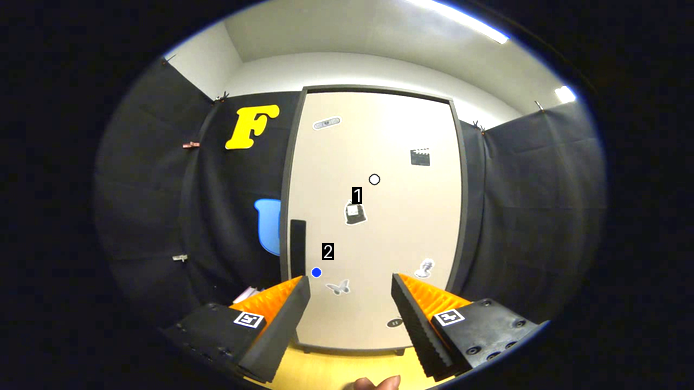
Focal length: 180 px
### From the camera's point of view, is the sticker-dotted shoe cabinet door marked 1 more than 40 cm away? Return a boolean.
false

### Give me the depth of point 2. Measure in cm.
In camera coordinates, point 2 has a depth of 31.8 cm.

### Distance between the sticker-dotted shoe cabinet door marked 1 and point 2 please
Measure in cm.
Taking depth into account, the sticker-dotted shoe cabinet door marked 1 and point 2 are 23.5 cm apart.

